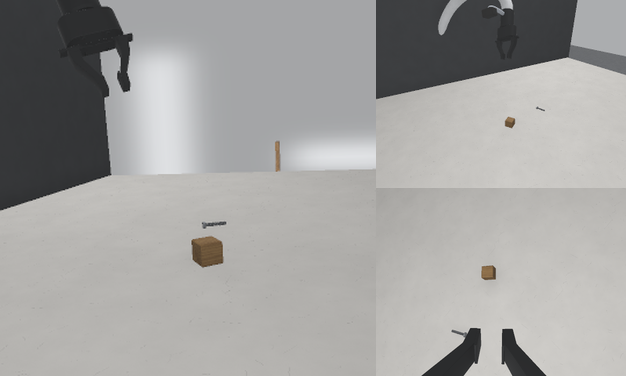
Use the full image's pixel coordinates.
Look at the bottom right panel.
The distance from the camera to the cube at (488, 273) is 36.3 centimetres.
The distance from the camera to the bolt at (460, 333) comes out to 37.1 centimetres.
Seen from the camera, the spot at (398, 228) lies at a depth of 49.4 centimetres.
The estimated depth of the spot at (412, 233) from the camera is 47.6 centimetres.
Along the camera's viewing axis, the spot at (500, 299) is 37.3 centimetres out.
